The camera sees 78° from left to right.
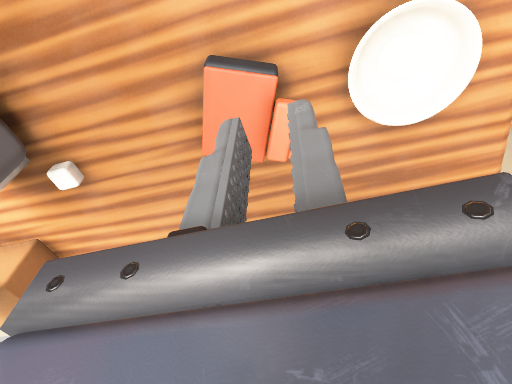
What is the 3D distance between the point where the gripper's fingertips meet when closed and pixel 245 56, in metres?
0.186

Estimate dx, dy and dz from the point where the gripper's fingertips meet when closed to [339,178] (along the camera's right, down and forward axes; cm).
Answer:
(1.8, 2.7, -5.9)

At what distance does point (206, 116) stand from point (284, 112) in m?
0.079

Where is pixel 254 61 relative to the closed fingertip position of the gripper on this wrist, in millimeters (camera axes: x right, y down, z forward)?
(-8, -95, 152)

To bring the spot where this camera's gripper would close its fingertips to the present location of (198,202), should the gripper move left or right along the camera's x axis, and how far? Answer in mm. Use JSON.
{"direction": "left", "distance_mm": 25}

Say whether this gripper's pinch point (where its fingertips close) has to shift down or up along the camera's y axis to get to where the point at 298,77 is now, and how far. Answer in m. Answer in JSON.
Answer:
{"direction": "up", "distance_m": 0.085}

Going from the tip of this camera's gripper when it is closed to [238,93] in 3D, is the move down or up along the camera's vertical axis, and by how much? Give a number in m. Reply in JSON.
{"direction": "up", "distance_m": 0.062}

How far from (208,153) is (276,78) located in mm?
108

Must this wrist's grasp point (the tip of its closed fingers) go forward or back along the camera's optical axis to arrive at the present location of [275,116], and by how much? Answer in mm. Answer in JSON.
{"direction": "forward", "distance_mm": 141}

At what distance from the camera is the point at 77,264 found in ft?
0.261

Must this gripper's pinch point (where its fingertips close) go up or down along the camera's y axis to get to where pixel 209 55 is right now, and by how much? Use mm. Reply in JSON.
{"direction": "up", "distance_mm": 100}

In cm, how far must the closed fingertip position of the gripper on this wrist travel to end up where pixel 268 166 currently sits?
24.0

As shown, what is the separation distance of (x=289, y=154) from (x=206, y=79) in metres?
0.106

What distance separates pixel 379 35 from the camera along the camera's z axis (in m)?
0.282

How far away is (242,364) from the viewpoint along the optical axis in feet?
0.156

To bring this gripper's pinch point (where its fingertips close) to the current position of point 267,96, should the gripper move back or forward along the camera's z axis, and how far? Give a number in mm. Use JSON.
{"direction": "forward", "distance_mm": 146}

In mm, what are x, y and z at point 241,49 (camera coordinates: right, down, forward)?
(-14, -137, 305)

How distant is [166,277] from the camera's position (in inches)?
2.63

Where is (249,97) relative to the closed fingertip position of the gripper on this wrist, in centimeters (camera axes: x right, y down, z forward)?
(-1.2, -5.9, 14.8)

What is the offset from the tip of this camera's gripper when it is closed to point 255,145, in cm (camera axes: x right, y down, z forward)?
(-0.7, -1.8, 18.2)
